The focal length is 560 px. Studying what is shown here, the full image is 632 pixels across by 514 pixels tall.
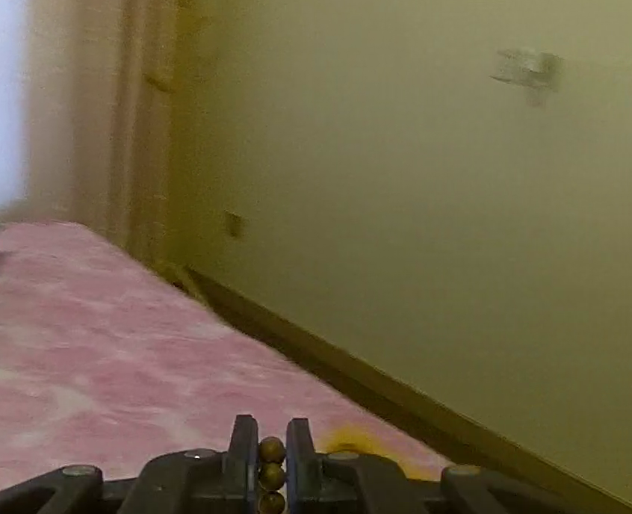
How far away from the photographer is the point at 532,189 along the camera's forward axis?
127.7 centimetres

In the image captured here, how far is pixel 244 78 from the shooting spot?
189.9 cm

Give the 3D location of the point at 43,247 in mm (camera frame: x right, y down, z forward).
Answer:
(-564, -26, 1065)

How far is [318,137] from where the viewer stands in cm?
171.8

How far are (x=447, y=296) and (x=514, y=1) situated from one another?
799 millimetres

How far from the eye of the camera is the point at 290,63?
1742mm

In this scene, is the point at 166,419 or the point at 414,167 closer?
the point at 166,419

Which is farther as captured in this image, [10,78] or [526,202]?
[10,78]

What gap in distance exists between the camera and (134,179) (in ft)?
6.286

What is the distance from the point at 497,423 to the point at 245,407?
40.97 inches

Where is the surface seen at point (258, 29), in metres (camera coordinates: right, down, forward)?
(-0.187, -0.788, 1.810)

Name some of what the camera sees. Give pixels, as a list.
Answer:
- brown bead necklace [272, 479]

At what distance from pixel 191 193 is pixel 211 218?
13.0 cm

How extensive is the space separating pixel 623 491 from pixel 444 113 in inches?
42.87

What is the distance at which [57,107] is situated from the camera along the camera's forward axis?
165.2cm

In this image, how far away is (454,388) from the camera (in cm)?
152.4

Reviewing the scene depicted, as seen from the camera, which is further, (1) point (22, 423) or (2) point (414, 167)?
(2) point (414, 167)

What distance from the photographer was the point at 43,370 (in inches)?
26.27
